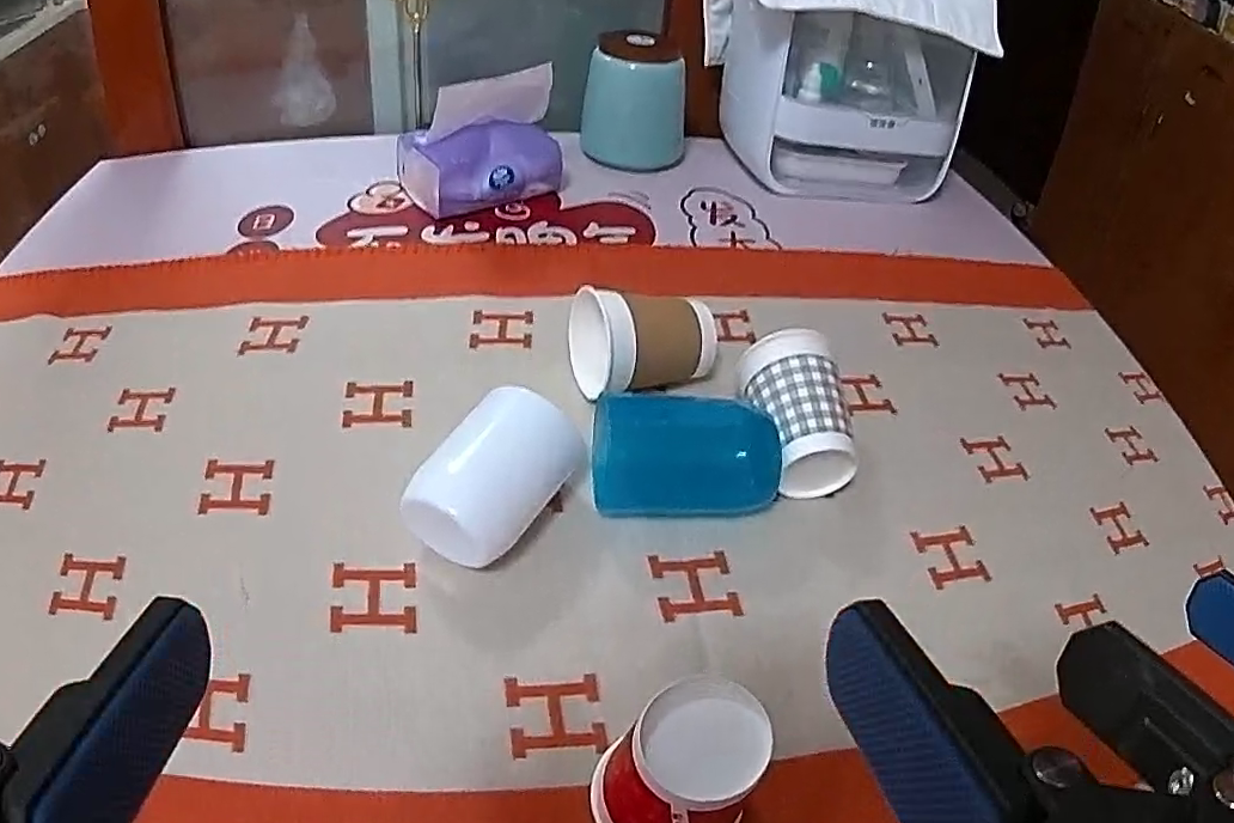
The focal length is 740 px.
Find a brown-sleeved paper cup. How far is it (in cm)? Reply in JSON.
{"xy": [622, 340], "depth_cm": 45.0}
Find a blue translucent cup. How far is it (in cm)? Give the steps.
Pixel: (663, 453)
Opposite edges: (686, 396), (686, 516)
Apparent span = 516 - 396 = 120 px
Actual span ≈ 6.7 cm
Distance = focal length · actual span / apparent span = 740 · 6.7 / 120 = 41.3 cm
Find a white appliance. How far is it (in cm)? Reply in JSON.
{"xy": [848, 32], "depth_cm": 61.9}
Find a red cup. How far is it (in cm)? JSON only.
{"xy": [676, 782], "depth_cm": 23.6}
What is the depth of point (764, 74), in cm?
65.5
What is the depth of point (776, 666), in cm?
34.7
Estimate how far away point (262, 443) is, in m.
0.457
